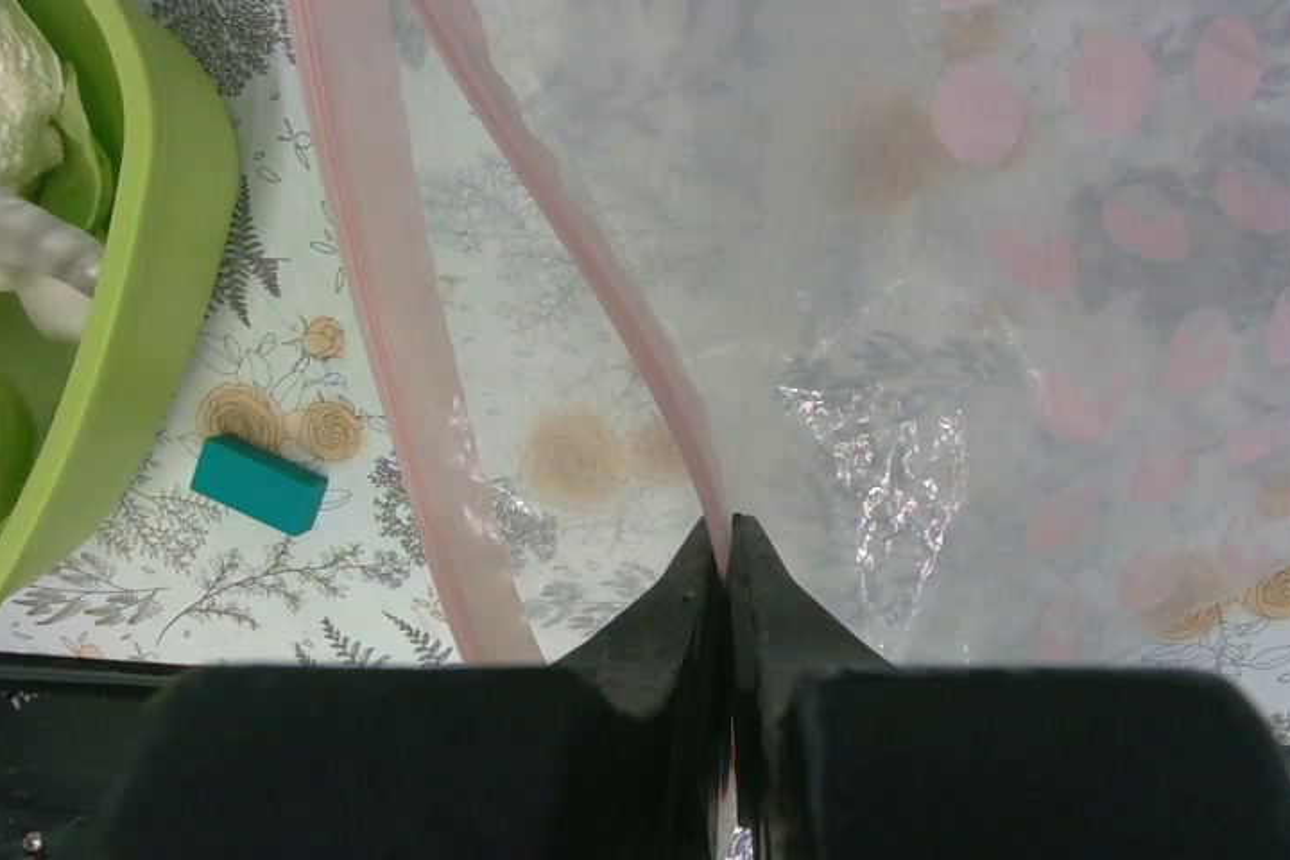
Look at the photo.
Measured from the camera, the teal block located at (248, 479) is 32.4 cm away.
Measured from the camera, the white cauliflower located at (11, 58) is 26.4 cm away.
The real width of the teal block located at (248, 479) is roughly 2.8 cm.
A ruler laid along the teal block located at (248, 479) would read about 5.4 cm.
